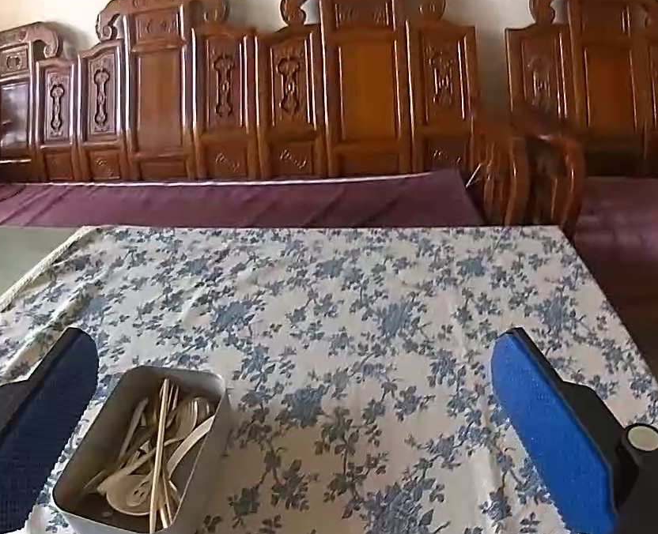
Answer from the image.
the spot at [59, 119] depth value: 161 cm
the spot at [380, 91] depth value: 144 cm
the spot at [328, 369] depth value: 59 cm
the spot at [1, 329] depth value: 64 cm
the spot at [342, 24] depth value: 139 cm
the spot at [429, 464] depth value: 45 cm
